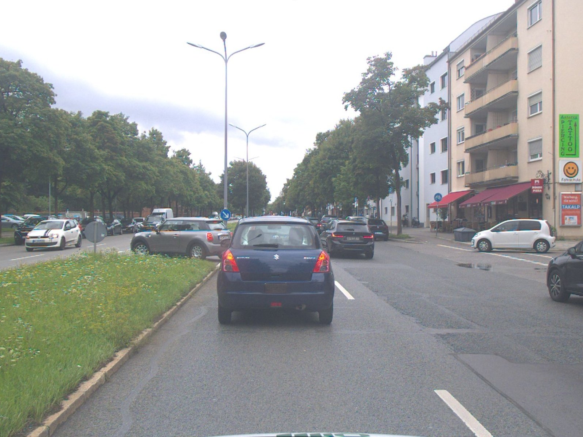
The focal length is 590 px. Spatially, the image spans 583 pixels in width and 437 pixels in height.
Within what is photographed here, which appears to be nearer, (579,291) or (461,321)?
(461,321)

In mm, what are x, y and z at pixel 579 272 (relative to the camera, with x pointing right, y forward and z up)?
(5272, 10785, -954)

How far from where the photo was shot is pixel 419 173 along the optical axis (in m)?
64.8

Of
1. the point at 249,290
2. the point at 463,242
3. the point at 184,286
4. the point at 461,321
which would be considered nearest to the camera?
the point at 249,290

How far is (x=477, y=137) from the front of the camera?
1799 inches

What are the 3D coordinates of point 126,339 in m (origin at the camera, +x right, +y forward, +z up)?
(-1.80, 6.41, -1.25)

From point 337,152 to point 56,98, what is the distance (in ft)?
111

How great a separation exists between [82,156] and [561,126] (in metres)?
33.9

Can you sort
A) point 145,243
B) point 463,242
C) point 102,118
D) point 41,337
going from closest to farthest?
point 41,337 < point 145,243 < point 463,242 < point 102,118

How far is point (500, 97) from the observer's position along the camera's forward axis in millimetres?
41283

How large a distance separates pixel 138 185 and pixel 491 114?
35.6 m

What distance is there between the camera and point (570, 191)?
34110 mm

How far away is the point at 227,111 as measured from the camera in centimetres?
3200

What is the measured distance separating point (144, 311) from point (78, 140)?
4086cm

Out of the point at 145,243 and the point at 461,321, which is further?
the point at 145,243

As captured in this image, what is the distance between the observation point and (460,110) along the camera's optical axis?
50927mm

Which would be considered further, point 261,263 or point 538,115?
point 538,115

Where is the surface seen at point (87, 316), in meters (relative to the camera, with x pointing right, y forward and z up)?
(-2.48, 7.15, -1.13)

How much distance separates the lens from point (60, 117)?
37.3m

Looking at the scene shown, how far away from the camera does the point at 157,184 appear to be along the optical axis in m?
78.4

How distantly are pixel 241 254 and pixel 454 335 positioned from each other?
9.97 ft

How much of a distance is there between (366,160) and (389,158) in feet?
5.24

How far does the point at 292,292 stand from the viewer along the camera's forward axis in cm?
801
